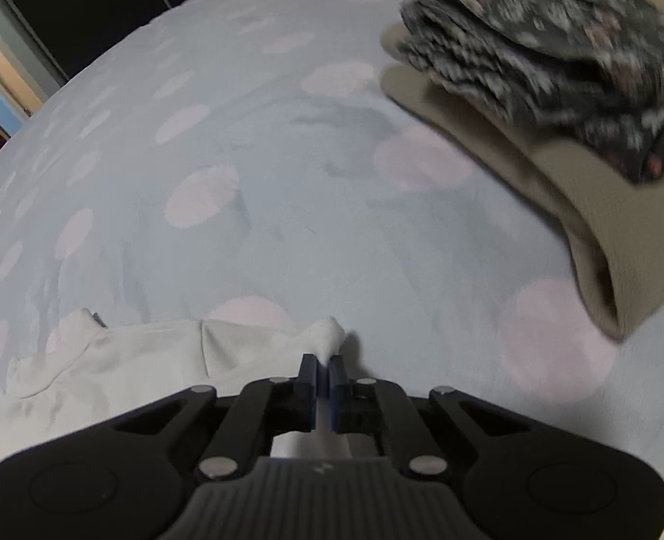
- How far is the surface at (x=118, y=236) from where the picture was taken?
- 29.9 centimeters
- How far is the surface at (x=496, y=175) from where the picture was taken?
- 21.7 centimeters
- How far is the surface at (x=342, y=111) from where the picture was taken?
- 29.0 centimeters
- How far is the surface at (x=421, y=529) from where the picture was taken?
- 4.1 centimeters
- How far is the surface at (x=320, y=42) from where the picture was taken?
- 37.9 centimeters
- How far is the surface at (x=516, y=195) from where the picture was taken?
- 20.6 centimeters
